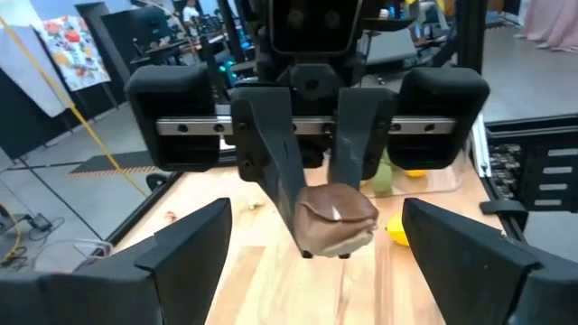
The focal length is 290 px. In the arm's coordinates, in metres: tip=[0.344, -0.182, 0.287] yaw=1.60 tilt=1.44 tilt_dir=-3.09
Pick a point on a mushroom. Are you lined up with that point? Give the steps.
Mushroom: pixel (336, 219)
Spot straight below the gripper: (318, 216)
Offset right in the image: about 0.006 m
Offset up in the image: about -0.017 m
Image right, in the arm's axes = (cos(yaw), sin(yaw)) = (cos(1.60), sin(1.60)) = (-0.029, 1.000)
Image up, in the arm's axes = (-sin(yaw), cos(yaw)) = (-1.000, -0.029)
Move = offset right * image right + offset up * image up = 0.006 * (-0.029, 1.000) + (-0.017) * (-1.000, -0.029) = (0.017, 0.006) m
Target = tip + move = (0.344, -0.182) + (0.017, 0.006) = (0.361, -0.176) m
Distance to move = sqrt(0.017^2 + 0.006^2) = 0.018 m
Lined up (within 0.02 m)? 0.018 < 0.02, so yes
